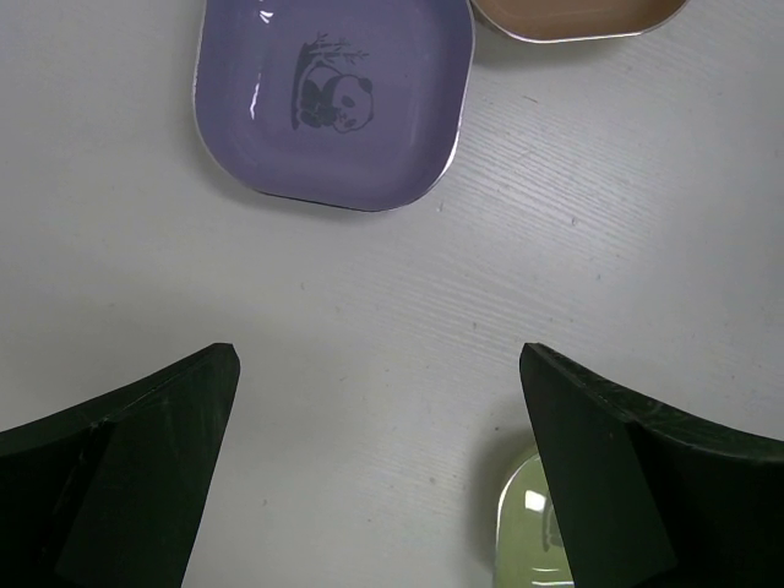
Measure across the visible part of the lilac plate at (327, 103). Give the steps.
Actual span ≈ 14.5 cm
Edge pixels: (195, 105), (462, 105)
Span in the image = 462 − 195 = 267 px
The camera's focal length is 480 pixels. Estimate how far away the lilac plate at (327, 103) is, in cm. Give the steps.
Distance from the camera = focal length × actual span / span in the image = 480 × 14.5 / 267 = 26.1 cm
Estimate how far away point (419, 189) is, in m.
0.278
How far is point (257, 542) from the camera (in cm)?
32.0
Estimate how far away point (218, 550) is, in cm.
31.9
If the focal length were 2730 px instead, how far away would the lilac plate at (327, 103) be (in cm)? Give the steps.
Distance from the camera = focal length × actual span / span in the image = 2730 × 14.5 / 267 = 148.3 cm
